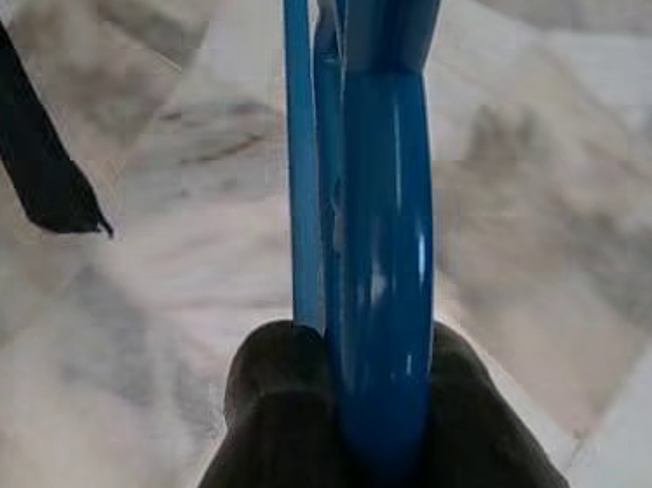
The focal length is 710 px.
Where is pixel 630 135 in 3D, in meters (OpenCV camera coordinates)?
(0.364, -0.130, 0.908)

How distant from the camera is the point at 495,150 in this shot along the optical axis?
35.25 inches

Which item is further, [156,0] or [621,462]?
[156,0]

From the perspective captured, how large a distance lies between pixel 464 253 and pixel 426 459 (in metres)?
0.77

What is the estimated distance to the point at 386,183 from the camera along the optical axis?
0.215 ft

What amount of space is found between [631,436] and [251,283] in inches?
16.63

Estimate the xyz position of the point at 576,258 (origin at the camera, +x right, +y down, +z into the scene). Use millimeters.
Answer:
(277, 18, 823)

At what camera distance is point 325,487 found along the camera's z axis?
0.06 metres

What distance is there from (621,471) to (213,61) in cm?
70.5

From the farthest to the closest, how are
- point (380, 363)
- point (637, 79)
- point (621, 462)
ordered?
1. point (637, 79)
2. point (621, 462)
3. point (380, 363)

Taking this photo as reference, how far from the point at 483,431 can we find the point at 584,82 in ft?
3.15

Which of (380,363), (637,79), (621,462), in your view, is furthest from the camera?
(637,79)

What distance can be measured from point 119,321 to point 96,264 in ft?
0.28

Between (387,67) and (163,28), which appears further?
(163,28)

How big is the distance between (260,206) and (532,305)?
0.33 m

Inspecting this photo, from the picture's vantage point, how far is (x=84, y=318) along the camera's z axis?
30.87 inches

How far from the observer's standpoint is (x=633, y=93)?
94.0 centimetres

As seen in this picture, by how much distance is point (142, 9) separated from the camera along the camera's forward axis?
1.04 meters

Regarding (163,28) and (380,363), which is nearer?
(380,363)

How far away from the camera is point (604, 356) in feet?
2.50

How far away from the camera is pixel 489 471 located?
6.2cm

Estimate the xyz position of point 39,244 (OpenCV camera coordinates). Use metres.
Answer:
(-0.356, 0.000, 0.833)

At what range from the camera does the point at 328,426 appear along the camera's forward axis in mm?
66
